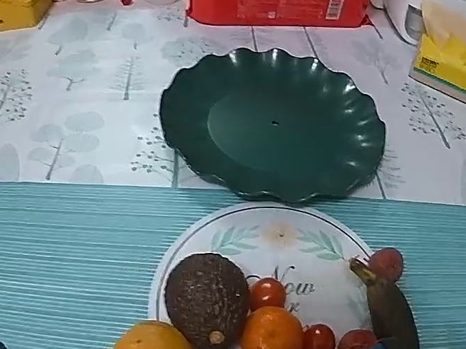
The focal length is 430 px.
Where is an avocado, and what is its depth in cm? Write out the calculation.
Pixel: (205, 300)
Opposite edges: (164, 303), (249, 303)
Size in pixels = 249 - 164 = 85 px
Actual size ~ 5.8 cm
Distance = focal length * actual size / size in pixels = 430 * 5.8 / 85 = 29.3 cm
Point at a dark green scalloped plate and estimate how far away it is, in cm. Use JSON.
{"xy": [274, 121], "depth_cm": 44.6}
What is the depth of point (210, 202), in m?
0.391
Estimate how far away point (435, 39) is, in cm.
47.7
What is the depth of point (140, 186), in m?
0.402
